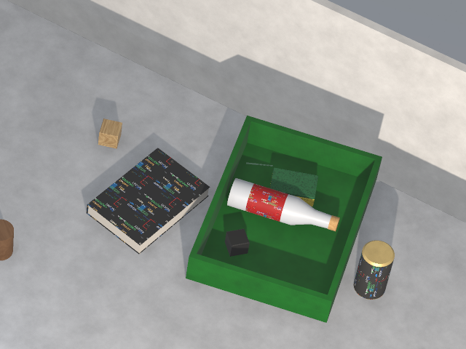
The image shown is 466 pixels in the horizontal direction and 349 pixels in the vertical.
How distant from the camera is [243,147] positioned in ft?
14.83

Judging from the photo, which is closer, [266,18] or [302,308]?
[302,308]

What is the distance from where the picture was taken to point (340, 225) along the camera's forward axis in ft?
14.59

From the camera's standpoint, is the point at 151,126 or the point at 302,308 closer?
the point at 302,308

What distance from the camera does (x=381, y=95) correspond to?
4633 mm

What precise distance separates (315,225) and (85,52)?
66.5 cm

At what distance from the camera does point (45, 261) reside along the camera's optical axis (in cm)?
431.3

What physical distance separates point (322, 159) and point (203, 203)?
281 mm

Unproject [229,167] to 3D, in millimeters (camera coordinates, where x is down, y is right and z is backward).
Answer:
(-14, -7, -4420)

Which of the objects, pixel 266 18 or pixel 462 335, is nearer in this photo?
pixel 462 335

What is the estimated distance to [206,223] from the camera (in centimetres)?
432.2

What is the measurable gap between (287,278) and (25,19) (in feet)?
2.89

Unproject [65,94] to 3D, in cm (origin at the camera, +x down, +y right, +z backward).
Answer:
(-17.4, -36.1, -459.6)

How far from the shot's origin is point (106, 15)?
4913mm

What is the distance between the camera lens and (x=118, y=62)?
15.315 ft

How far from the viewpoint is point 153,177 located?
4.44 metres

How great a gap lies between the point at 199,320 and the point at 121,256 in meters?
0.22
